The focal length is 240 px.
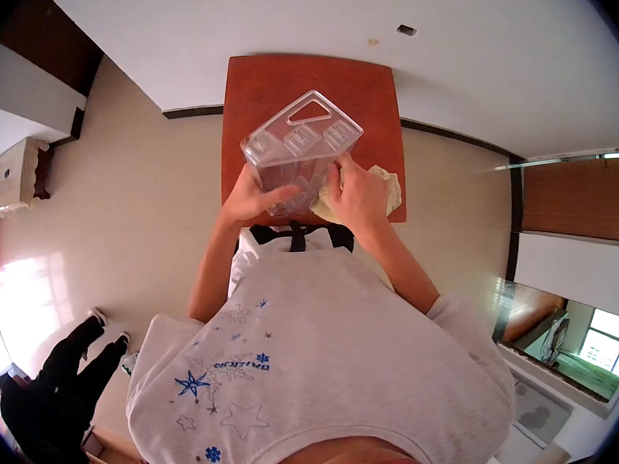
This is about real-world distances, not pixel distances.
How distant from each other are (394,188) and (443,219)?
171.0 centimetres

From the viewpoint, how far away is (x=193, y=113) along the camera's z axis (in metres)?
1.26

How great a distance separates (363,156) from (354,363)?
0.75m

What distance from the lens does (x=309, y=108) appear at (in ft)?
0.85

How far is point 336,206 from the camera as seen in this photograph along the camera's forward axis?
360mm

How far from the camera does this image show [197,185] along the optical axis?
77.70 inches

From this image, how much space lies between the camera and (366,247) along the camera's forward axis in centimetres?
37.3

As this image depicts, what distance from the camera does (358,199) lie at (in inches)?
13.62

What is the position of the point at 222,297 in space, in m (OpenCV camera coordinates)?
(-0.159, 0.120, 0.407)

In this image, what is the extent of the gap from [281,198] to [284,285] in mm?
155

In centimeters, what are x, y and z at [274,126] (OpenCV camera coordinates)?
(-4.0, -12.0, 25.2)

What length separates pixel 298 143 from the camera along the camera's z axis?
0.828 ft

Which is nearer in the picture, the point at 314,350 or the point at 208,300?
the point at 314,350

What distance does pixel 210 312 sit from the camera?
0.39m

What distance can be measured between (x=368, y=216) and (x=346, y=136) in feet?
0.44

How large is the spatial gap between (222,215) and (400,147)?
0.78m

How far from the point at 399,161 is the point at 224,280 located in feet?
2.55

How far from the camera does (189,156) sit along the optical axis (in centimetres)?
175.9

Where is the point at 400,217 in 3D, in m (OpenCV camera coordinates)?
(0.359, -0.058, 0.897)
